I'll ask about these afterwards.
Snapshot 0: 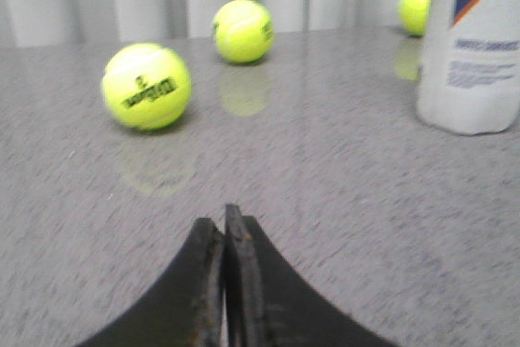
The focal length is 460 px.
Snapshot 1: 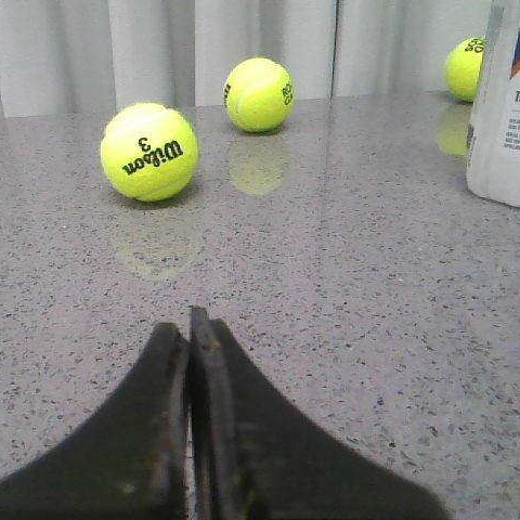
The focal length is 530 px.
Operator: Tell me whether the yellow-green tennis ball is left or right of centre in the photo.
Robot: left
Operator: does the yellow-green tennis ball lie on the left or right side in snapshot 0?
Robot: left
